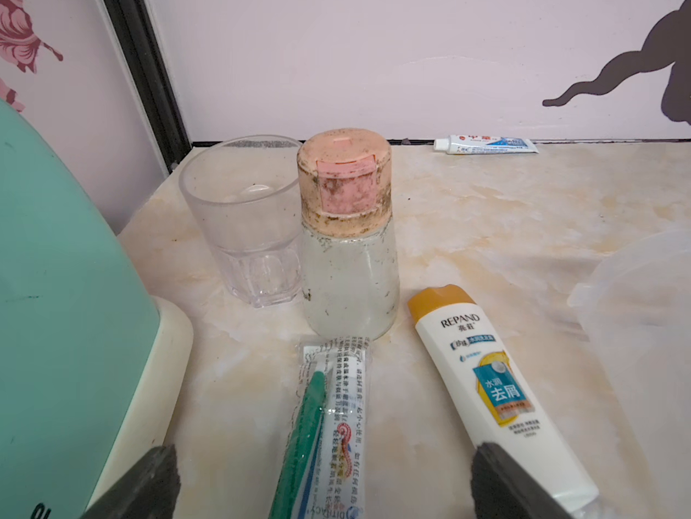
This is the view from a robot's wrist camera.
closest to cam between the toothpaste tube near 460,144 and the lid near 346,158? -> The lid is in front.
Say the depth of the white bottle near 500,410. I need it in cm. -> 17.3 centimeters or so.
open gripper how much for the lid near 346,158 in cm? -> Around 4.3 centimeters across.
